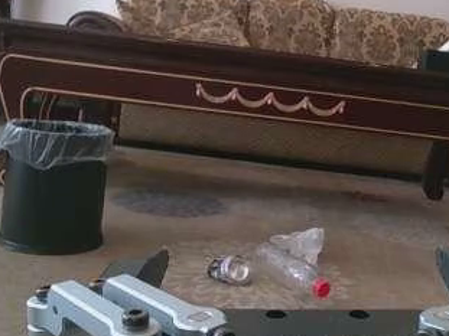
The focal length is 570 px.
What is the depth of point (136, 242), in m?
1.331
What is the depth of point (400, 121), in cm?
172.6
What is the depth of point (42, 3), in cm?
373.1
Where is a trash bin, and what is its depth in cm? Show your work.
Position in the image: (57, 159)
Endpoints: (4, 184), (105, 191)
Apparent span = √((105 - 4)² + (191 - 184)²) = 101 px
Real span ≈ 20.3 cm
Depth = focal length × real span / apparent span = 570 × 20.3 / 101 = 114.6 cm
